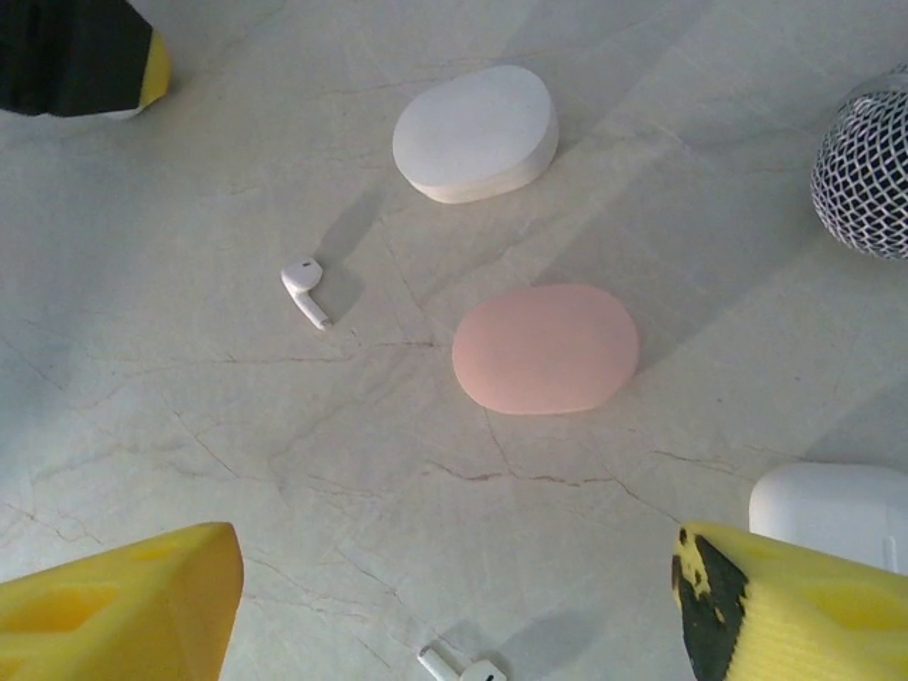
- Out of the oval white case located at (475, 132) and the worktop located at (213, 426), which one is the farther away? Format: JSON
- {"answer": "worktop"}
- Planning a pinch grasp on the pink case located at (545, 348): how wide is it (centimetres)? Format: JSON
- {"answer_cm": 4.1}
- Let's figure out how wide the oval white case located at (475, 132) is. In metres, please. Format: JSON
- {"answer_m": 0.060}
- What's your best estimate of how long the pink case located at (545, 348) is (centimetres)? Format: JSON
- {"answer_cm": 5.9}
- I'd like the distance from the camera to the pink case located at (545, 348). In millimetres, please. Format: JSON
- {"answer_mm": 174}
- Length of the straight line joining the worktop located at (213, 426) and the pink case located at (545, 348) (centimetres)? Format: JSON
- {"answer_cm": 16.0}
